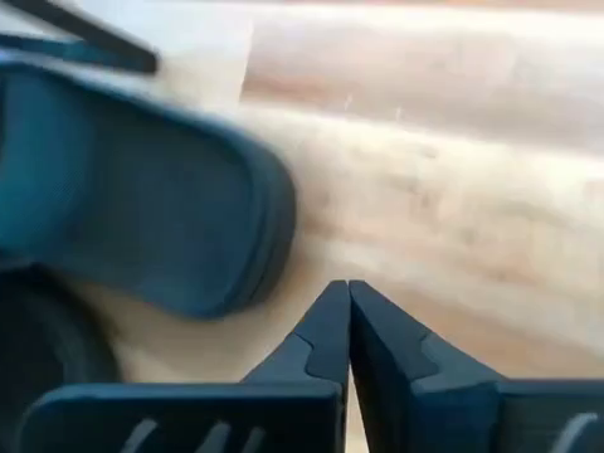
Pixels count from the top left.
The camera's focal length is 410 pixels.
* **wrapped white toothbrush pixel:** No wrapped white toothbrush in view
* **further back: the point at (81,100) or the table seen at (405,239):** The point at (81,100)
